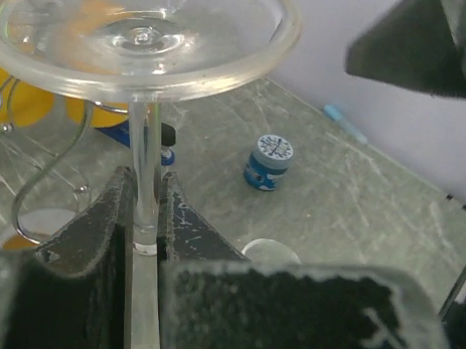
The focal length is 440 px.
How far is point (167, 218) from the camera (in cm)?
10.1
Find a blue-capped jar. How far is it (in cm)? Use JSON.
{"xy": [271, 155], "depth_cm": 66.9}
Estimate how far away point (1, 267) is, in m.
0.034
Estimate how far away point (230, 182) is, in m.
0.709
